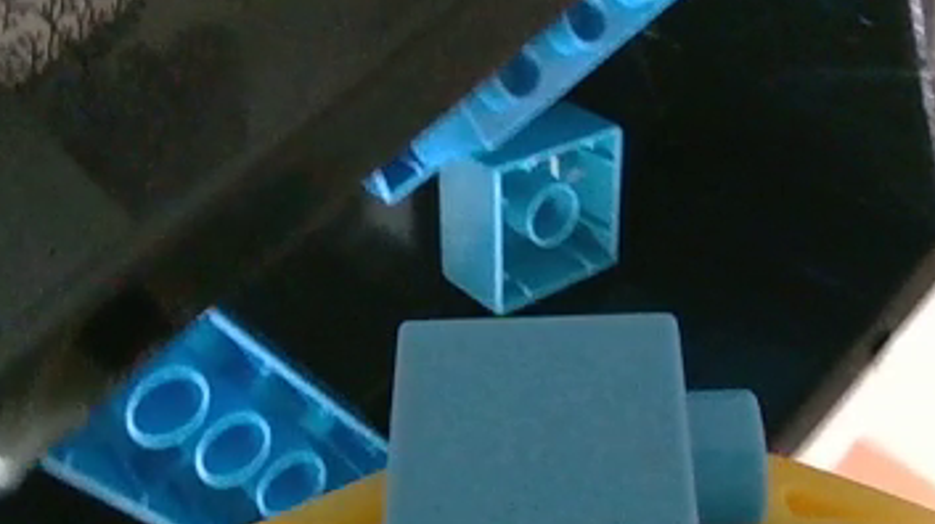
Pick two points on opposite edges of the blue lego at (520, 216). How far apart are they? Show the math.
Actual size ≈ 4.0 cm
Edge pixels: (444, 255), (622, 166)
Apparent size = sqrt((622 - 444)^2 + (255 - 166)^2) = 199 px
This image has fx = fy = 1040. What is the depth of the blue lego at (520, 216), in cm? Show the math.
Distance = focal length * actual size / apparent size = 1040 * 4.0 / 199 = 20.9 cm
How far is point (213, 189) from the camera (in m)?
0.095
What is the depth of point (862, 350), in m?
0.192
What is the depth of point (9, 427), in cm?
8.8
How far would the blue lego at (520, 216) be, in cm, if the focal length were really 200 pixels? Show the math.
Distance = focal length * actual size / apparent size = 200 * 4.0 / 199 = 4.0 cm
